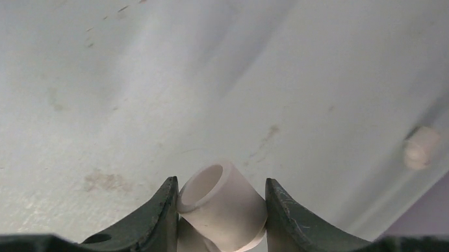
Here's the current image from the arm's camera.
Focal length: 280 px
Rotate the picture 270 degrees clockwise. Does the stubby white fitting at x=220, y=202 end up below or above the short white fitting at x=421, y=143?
Below
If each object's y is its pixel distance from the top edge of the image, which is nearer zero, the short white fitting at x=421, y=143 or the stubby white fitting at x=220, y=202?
The short white fitting
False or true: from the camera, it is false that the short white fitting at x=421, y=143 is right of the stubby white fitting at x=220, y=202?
False
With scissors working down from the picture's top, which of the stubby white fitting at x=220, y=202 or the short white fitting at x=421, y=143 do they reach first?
The short white fitting
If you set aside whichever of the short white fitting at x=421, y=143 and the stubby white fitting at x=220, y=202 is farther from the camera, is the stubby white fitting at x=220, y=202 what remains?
Yes
